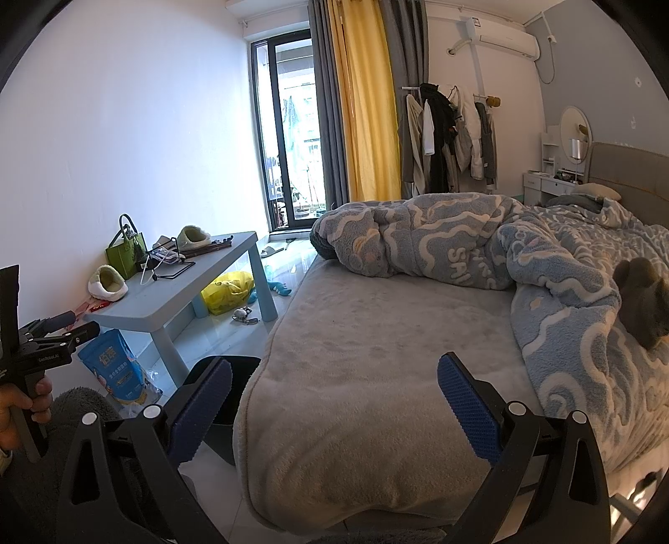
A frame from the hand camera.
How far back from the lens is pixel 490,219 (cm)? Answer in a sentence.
From the viewpoint of this photo, pixel 490,219 is 56.5 cm away.

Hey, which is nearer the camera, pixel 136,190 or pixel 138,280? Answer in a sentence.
Between pixel 136,190 and pixel 138,280, the one closer to the camera is pixel 138,280.

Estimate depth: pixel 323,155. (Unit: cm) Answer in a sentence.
The estimated depth of pixel 323,155 from the camera is 198.7 cm.

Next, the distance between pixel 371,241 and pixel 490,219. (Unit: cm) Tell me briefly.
Straight-line distance, pixel 371,241 to pixel 490,219: 32.8 cm.

